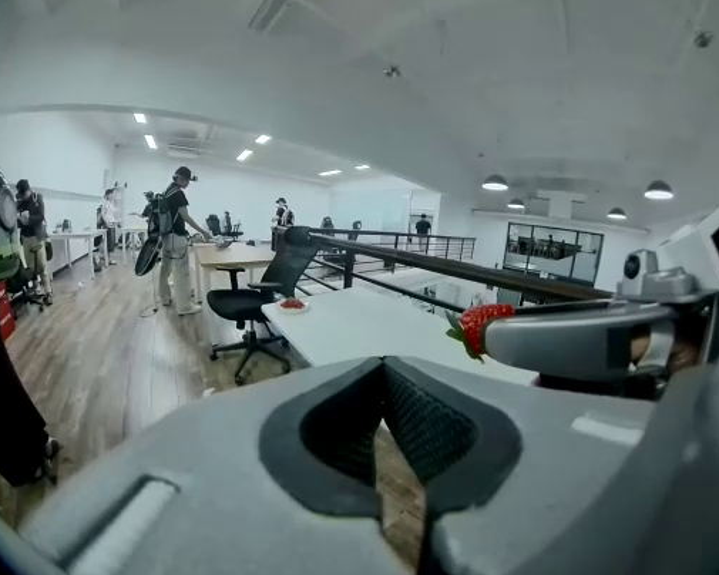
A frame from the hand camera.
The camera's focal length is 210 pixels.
Q1. I'd like the distance from the camera to point (276, 261). Answer in a sentence.
A1. I'd say 1.88 meters.

Q2. is there a strawberry here
A2. Yes

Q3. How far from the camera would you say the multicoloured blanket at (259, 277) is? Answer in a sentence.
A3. The camera can't see the multicoloured blanket from here.

Q4. Report the depth value at point (383, 330). Tell me briefly.
A4. About 0.85 meters.

